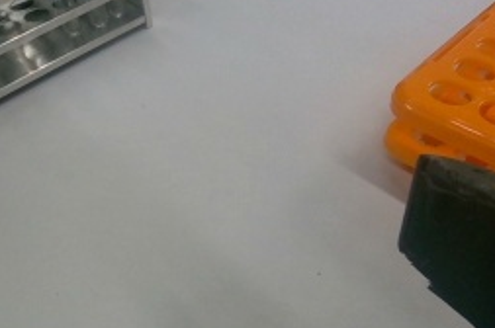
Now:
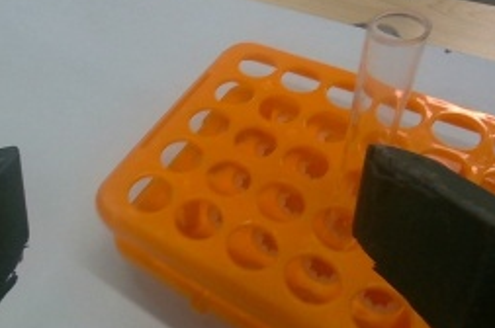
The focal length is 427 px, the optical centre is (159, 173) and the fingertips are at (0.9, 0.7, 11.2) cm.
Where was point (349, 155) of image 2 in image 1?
out of view
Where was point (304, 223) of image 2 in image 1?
out of view
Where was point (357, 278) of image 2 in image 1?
out of view
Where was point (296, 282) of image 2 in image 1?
out of view
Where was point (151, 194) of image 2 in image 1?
[449, 94]
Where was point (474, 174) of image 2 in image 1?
out of view
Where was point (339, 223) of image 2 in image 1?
out of view
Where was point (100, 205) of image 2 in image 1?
[401, 97]
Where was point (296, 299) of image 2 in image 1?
out of view
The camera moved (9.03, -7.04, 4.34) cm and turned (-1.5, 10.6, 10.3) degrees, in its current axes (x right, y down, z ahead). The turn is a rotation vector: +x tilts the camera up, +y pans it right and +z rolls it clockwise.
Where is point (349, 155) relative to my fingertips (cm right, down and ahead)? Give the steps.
Match in image 1: out of view, so can't triangulate
Depth by eye ≈ 16.9 cm
Right of the camera = (x - centre x) * depth / focal length = (349 - 159) * 16.9 / 427 = 7.5 cm
Down from the camera = (y - centre y) * depth / focal length = (155 - 173) * 16.9 / 427 = -0.7 cm
Offset = (right, down, depth) - fingertips = (7.5, -0.7, 16.9) - (0.9, 0.7, 11.2) = (6.6, -1.4, 5.7) cm
Between the fingers? no
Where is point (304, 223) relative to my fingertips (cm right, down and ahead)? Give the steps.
Match in image 1: out of view, so can't triangulate
Depth by eye ≈ 15.4 cm
Right of the camera = (x - centre x) * depth / focal length = (304 - 159) * 15.4 / 427 = 5.2 cm
Down from the camera = (y - centre y) * depth / focal length = (223 - 173) * 15.4 / 427 = 1.8 cm
Offset = (right, down, depth) - fingertips = (5.2, 1.8, 15.4) - (0.9, 0.7, 11.2) = (4.3, 1.1, 4.2) cm
Between the fingers? no
